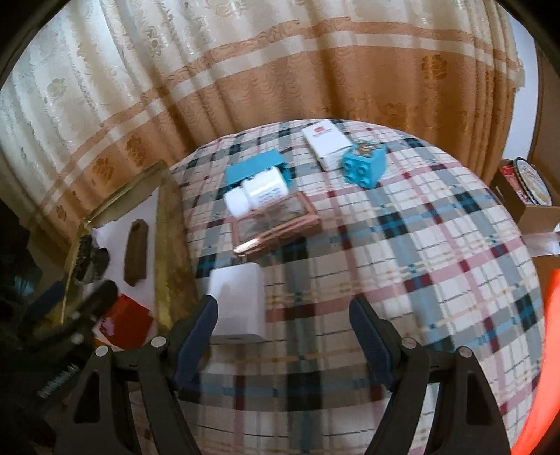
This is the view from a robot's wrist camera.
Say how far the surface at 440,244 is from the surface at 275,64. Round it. 0.38m
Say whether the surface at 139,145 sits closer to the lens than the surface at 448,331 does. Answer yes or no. no
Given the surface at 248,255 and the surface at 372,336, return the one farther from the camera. the surface at 248,255
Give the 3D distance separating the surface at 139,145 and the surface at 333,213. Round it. 0.52m
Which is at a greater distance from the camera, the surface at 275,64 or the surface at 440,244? the surface at 275,64
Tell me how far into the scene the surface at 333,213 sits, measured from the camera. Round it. 0.19m
